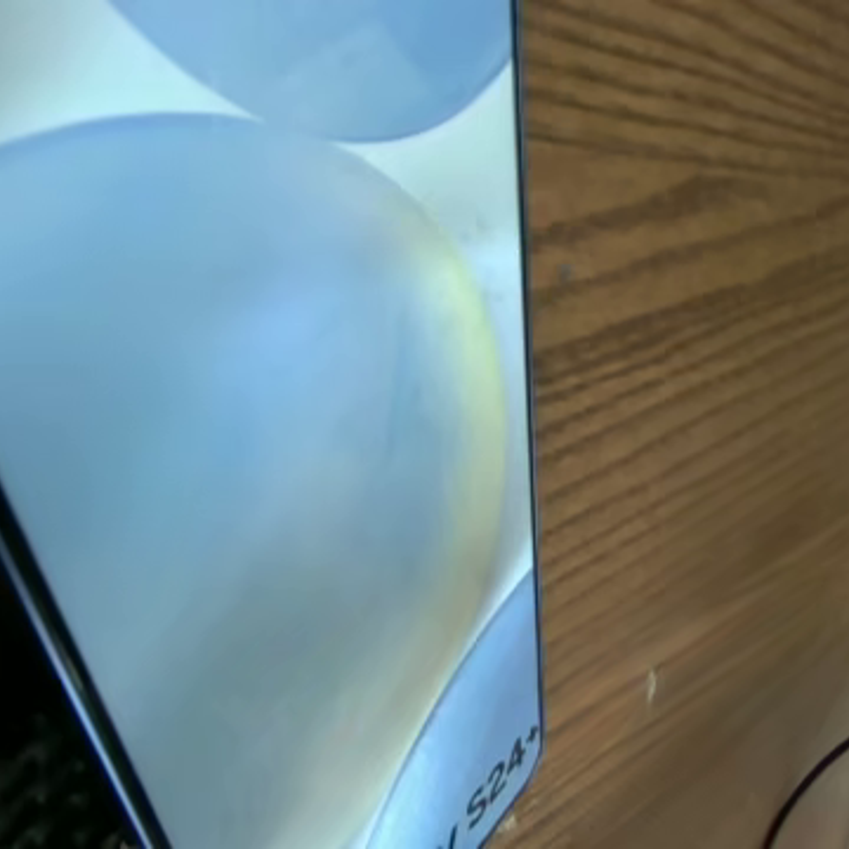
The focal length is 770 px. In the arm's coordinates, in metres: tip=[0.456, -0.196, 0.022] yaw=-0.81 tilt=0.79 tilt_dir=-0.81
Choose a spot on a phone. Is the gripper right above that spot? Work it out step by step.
Phone: pixel (170, 199)
Where the gripper would land: (380, 599)
Offset right in the picture ≈ -0.021 m
Offset up in the picture ≈ 0.060 m
Picture right, in the arm's axes = (cos(yaw), sin(yaw)) = (cos(-0.81), sin(-0.81)) = (0.689, -0.724)
Picture up, in the arm's axes = (-sin(yaw), cos(yaw)) = (0.724, 0.689)
Move = offset right * picture right + offset up * picture up = -0.021 * (0.689, -0.724) + 0.060 * (0.724, 0.689) = (0.029, 0.057) m
Target = tip + move = (0.456, -0.196) + (0.029, 0.057) = (0.485, -0.139) m
Length of the move = sqrt(0.029^2 + 0.057^2) = 0.064 m
Lined up (within 0.02 m)? 0.064 >= 0.02, so no
